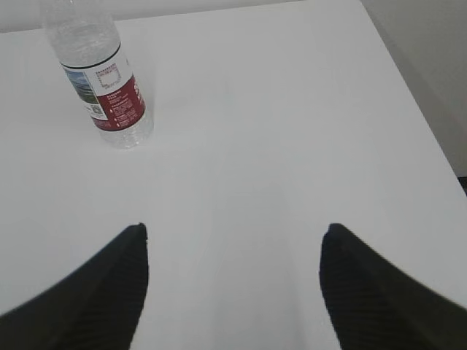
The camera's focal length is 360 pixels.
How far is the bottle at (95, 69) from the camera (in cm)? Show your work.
Physical span ≈ 5.9 cm
Edge pixels: (70, 80), (125, 56)
Span in pixels = √((125 − 70)² + (80 − 56)²) = 60 px
Depth = focal length × physical span ÷ span in pixels = 360 × 5.9 ÷ 60 = 35.4 cm
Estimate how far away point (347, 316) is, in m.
0.095
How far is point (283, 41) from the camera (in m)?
0.554
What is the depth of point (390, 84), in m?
0.481
